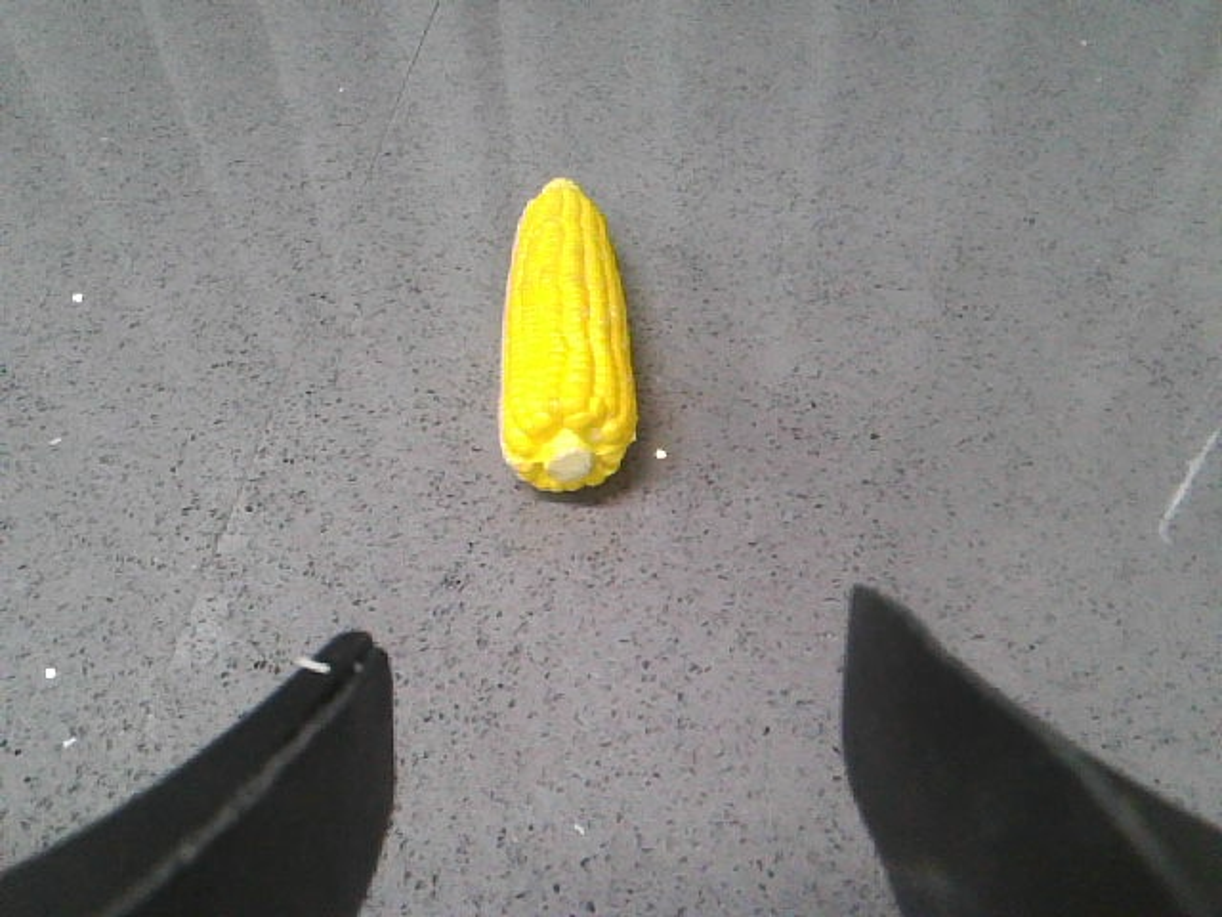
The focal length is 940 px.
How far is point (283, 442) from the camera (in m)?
0.363
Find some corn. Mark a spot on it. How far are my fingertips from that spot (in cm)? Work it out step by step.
Where the fingertips would meet: at (629, 694), depth ≈ 11.7 cm
Corn: at (566, 354), depth ≈ 32.4 cm
Forward = object depth - fingertip depth = 32.4 - 11.7 = 20.7 cm
Right of the fingertips ≈ -1.6 cm
Down from the fingertips ≈ -6.0 cm
Distance = √(forward² + right² + down²) = √(20.7² + (-1.6)² + (-6.0)²) = 21.6 cm
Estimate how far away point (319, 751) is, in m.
0.091
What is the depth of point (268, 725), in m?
0.089
